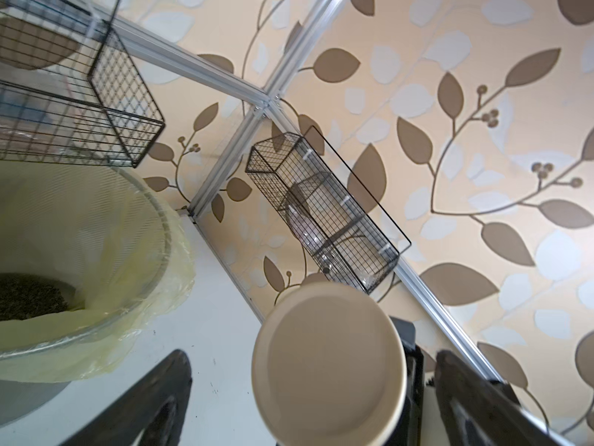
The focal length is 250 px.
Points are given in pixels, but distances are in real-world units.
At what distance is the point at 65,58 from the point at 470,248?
73.3 centimetres

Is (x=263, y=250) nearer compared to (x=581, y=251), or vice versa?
(x=581, y=251)

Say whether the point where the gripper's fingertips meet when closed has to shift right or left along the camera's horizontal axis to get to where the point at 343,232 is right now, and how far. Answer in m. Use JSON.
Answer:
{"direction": "right", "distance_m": 0.107}

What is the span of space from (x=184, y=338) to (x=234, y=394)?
162 mm

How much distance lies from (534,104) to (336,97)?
0.38m

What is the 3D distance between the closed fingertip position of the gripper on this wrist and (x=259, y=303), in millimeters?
742

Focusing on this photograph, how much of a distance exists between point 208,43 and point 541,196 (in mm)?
669

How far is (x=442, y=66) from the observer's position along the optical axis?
1.561ft

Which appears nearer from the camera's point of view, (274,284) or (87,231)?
(87,231)

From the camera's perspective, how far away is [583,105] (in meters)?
0.39

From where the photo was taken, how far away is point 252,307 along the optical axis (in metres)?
0.79

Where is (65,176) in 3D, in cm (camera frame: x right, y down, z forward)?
(-30.6, -5.8, 35.3)

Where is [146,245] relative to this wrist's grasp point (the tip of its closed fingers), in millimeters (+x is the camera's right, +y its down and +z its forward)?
(-221, -20, 276)

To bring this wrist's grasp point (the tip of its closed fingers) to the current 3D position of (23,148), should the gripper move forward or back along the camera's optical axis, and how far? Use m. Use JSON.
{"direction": "forward", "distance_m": 0.169}

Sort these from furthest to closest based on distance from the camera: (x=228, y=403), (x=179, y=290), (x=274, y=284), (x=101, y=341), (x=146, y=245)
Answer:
(x=274, y=284)
(x=228, y=403)
(x=146, y=245)
(x=179, y=290)
(x=101, y=341)

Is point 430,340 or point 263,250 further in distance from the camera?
point 263,250

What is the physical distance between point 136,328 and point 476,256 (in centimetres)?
59.2

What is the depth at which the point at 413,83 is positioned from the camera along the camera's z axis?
19.87 inches

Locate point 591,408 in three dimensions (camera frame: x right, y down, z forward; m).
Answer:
(0.556, 0.327, 0.430)

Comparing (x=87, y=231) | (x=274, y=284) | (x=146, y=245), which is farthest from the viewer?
(x=274, y=284)

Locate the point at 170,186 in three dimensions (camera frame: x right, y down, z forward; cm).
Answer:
(-34.5, -9.5, 70.9)

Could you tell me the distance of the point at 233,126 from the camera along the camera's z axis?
68.3 cm

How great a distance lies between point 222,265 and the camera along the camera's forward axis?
77.6cm

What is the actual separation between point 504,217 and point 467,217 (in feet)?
0.20

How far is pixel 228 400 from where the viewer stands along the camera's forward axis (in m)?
0.55

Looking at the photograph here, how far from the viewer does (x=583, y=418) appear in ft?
1.43

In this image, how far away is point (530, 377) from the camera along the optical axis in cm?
47.0
